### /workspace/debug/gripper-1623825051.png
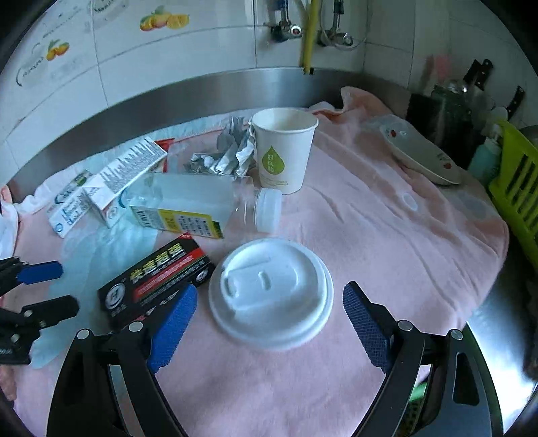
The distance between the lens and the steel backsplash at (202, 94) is 33.6 cm.
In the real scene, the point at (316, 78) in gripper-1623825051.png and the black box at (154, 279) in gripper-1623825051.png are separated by 51.3 cm, point to point.
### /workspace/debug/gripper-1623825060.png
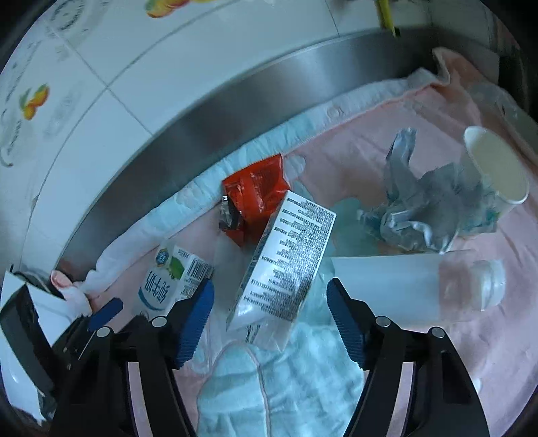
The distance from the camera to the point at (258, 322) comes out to 12.0 cm.
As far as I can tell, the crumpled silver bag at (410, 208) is 12.9 cm from the camera.
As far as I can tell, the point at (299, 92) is 24.7 cm from the camera.
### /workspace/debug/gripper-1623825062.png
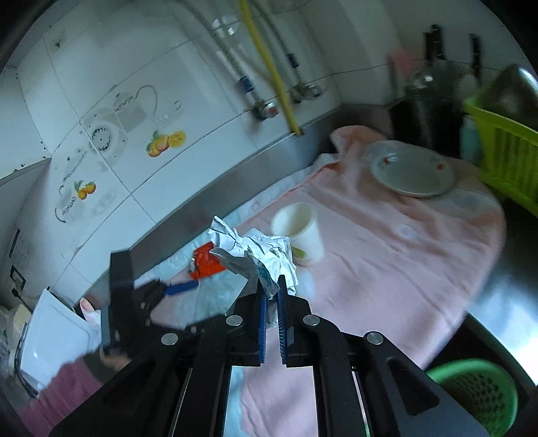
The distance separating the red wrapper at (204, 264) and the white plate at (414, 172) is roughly 49.6 cm.
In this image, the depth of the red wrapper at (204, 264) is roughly 42.9 cm.
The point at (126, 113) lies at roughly 33.7 cm from the camera.
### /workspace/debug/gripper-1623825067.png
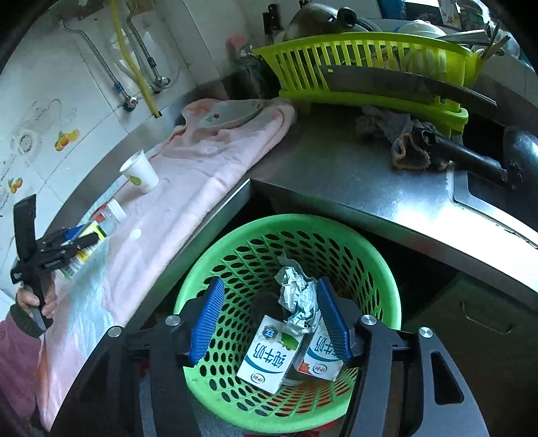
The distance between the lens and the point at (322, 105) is 41.6 cm.
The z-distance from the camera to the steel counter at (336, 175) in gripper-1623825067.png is 26.2 cm.
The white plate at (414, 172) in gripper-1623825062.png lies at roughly 35.1 cm from the camera.
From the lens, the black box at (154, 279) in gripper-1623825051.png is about 14.5 cm away.
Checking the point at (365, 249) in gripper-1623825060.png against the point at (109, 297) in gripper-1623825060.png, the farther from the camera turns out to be the point at (109, 297) in gripper-1623825060.png.
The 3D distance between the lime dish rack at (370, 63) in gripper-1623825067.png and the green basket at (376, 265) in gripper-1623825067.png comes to 31.2 cm.
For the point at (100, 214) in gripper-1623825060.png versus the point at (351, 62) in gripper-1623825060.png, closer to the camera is the point at (351, 62) in gripper-1623825060.png.
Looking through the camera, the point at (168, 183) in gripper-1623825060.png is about 27.8 cm away.
